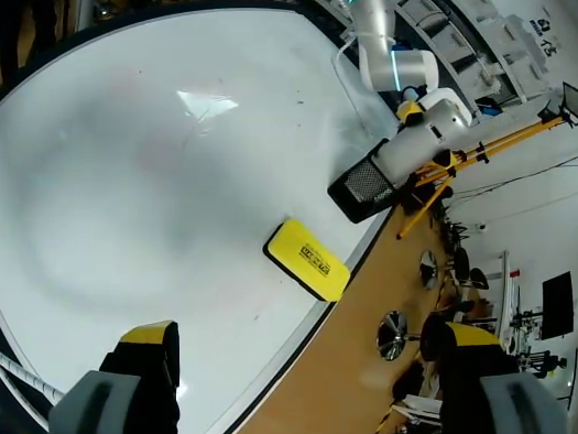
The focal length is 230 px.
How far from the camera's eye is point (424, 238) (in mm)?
1929

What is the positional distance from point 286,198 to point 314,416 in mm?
1319

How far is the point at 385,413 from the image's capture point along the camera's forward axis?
1163 mm

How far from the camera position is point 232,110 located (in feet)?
0.98

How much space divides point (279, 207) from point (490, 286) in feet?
12.37

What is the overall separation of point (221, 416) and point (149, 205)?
245mm

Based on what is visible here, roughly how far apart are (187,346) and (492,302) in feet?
13.78

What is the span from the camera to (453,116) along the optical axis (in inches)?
6.88

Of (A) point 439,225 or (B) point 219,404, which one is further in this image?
(A) point 439,225

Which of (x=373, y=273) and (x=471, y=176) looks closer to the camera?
(x=373, y=273)

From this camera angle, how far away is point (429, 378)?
1501mm

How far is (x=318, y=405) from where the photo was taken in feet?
3.22

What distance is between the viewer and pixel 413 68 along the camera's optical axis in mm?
362

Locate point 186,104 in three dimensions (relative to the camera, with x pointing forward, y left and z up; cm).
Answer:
(26.6, 14.1, 15.2)

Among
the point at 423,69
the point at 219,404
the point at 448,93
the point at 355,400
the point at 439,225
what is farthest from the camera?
the point at 439,225

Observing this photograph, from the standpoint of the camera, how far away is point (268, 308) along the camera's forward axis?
24.9cm

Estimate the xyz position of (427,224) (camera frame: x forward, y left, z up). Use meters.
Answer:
(2.028, -1.382, -0.061)

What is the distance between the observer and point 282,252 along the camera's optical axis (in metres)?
0.25

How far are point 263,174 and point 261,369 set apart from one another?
0.24 metres

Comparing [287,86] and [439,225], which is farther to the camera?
[439,225]

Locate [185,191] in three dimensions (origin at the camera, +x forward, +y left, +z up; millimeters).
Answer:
(240, 116, 29)

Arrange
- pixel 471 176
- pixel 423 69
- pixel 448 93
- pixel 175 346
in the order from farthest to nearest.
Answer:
pixel 471 176 → pixel 423 69 → pixel 448 93 → pixel 175 346

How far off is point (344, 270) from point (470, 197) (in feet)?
8.48
